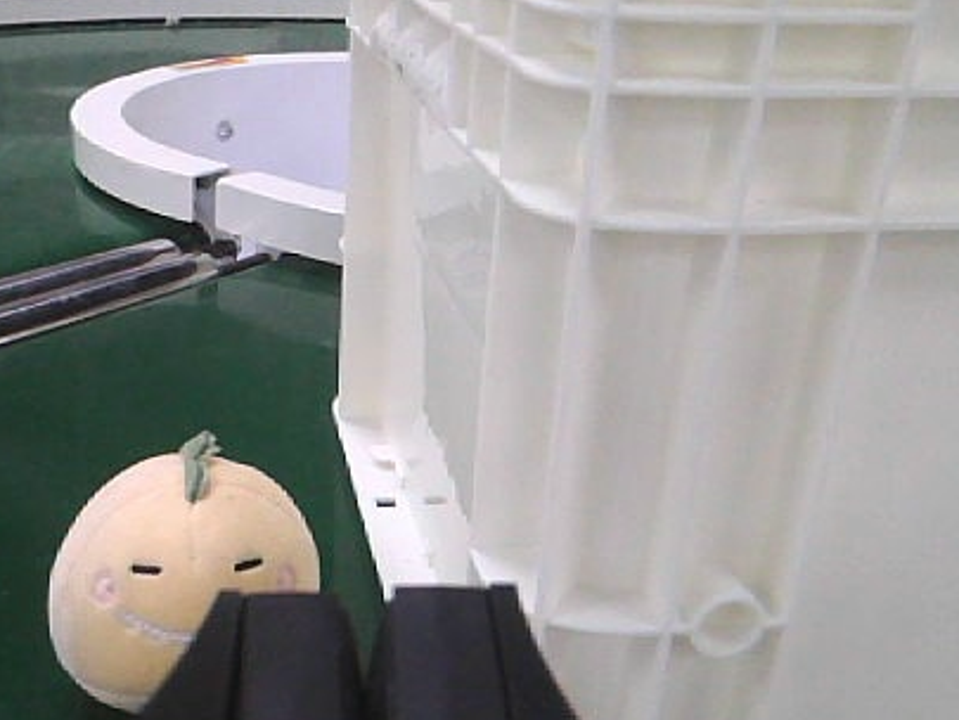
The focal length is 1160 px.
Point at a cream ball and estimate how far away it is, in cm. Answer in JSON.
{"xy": [183, 579], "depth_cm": 32.3}
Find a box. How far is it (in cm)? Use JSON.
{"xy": [770, 330], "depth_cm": 23.5}
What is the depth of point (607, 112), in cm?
21.2
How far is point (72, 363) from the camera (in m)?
0.577
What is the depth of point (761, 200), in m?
0.224
